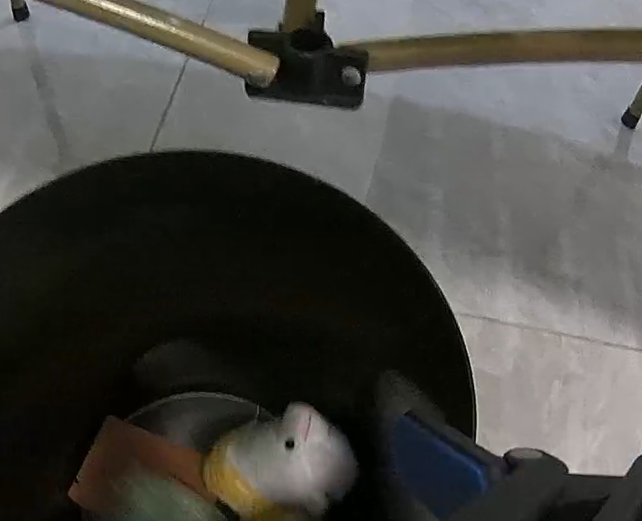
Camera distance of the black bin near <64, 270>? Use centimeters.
The camera is 27.7 centimeters from the black bin near <64, 270>.
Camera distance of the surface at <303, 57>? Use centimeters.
The camera is 23.1 centimeters from the surface at <303, 57>.
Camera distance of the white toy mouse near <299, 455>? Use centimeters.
The camera is 34.3 centimeters from the white toy mouse near <299, 455>.
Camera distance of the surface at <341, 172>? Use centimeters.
The camera is 62.3 centimeters from the surface at <341, 172>.
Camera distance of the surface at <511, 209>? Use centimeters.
The camera is 62.8 centimeters from the surface at <511, 209>.
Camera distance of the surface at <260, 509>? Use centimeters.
The camera is 37.0 centimeters from the surface at <260, 509>.
